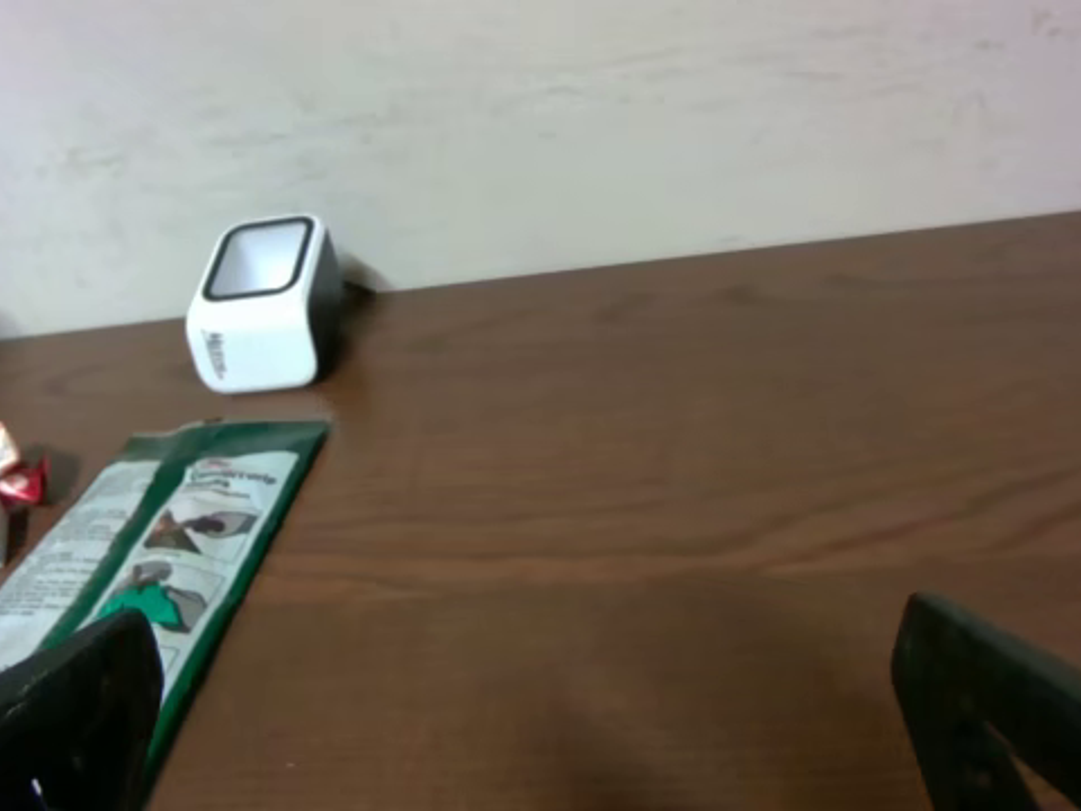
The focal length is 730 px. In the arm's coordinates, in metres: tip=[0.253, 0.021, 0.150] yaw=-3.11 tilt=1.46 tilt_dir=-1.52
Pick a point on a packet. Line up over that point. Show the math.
Packet: at (156, 544)
Where the gripper would land: below the image
Offset right in the image ≈ -0.205 m
Offset up in the image ≈ 0.208 m
Image right, in the arm's axes = (cos(yaw), sin(yaw)) = (cos(-3.11), sin(-3.11)) = (-1.000, -0.032)
Image up, in the arm's axes = (-sin(yaw), cos(yaw)) = (0.032, -1.000)
Move = offset right × image right + offset up × image up = -0.205 × (-1.000, -0.032) + 0.208 × (0.032, -1.000) = (0.212, -0.201) m
Target = tip + move = (0.253, 0.021) + (0.212, -0.201) = (0.465, -0.180) m
Length of the move = √(0.212² + (-0.201)²) = 0.292 m
Lined up to begin with (within 0.02 m)? 0.292 ≥ 0.02, so no
